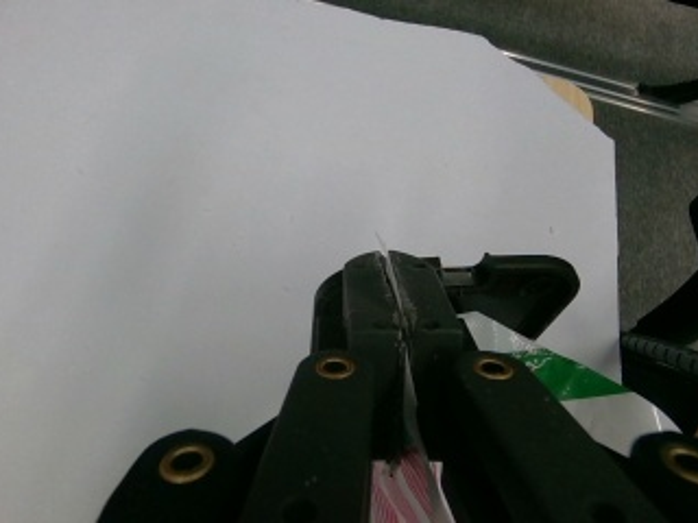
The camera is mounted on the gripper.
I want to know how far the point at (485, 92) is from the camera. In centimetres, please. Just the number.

34.7

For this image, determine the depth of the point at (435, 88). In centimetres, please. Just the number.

34.2

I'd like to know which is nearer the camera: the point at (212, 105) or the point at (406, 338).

point at (406, 338)

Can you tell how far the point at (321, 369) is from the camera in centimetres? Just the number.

7.3

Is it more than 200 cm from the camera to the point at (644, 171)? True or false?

False.

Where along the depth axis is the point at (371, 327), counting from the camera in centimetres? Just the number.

8.5

